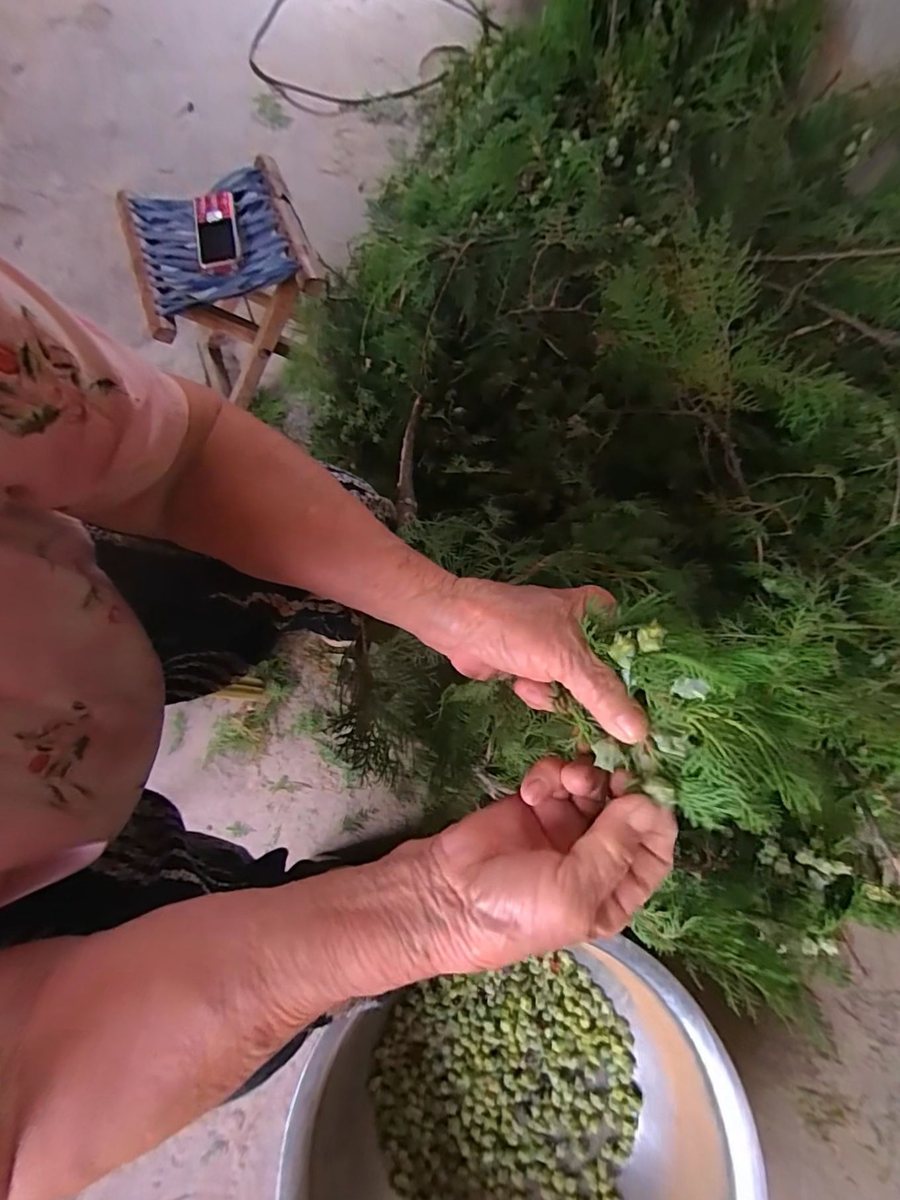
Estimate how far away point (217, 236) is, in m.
0.686
